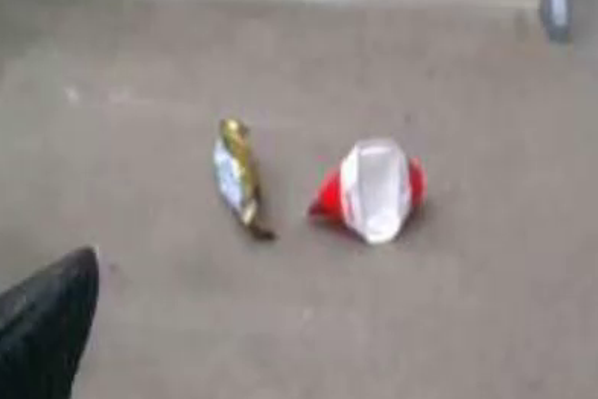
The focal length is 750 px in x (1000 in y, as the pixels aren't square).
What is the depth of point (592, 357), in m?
0.785
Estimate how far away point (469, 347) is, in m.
0.793
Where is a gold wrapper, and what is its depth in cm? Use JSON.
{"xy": [238, 175], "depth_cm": 96.7}
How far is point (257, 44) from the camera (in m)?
1.387
